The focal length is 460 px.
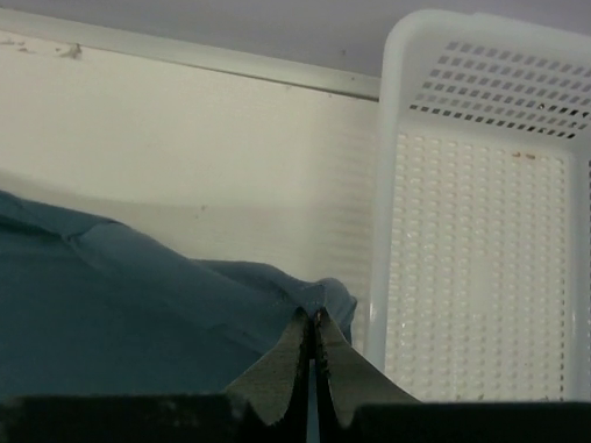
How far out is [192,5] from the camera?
35.2 cm

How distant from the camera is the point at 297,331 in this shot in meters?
0.12

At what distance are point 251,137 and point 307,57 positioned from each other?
8.7 centimetres

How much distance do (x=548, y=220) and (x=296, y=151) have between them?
24.2 cm

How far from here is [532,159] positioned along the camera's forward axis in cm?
42.1

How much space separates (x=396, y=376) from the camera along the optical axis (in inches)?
14.27

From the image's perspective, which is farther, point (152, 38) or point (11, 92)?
point (152, 38)

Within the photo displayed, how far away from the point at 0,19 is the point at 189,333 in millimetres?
282

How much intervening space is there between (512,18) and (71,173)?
343 millimetres

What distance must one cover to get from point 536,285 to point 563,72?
180mm

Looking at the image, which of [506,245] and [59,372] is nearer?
[59,372]

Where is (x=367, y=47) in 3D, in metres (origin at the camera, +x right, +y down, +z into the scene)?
(0.059, -0.142, 0.379)

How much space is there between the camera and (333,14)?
34.4 centimetres

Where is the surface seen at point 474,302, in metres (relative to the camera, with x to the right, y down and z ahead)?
(0.155, 0.070, 0.386)

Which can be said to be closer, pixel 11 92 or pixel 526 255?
pixel 11 92

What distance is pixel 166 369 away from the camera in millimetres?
334

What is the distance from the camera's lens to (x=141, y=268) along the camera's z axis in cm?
31.6

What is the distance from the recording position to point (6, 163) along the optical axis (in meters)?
0.35

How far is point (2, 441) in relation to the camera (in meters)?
0.03

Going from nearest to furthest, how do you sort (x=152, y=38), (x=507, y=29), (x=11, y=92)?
(x=507, y=29), (x=11, y=92), (x=152, y=38)

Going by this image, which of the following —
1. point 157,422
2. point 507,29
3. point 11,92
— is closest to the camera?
point 157,422

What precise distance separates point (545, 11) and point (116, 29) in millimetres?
325

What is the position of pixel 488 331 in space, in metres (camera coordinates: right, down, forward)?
(0.167, 0.096, 0.383)
